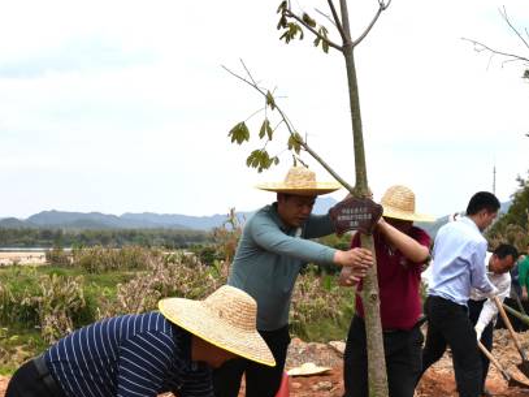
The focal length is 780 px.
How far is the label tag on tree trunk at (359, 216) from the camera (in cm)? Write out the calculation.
Endpoints: (329, 214), (382, 214)
Physical size ~ 20.6 cm
Size in pixels = 382 - 329 = 53 px
Distance from the camera = focal length * physical size / size in pixels = 780 * 20.6 / 53 = 303.2 cm
